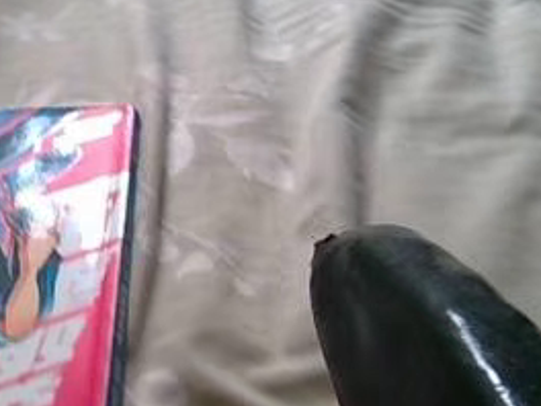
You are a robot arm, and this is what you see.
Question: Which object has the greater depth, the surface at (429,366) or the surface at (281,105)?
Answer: The surface at (281,105)

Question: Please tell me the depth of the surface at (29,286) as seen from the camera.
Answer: 327mm

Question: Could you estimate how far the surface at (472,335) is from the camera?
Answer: 74mm

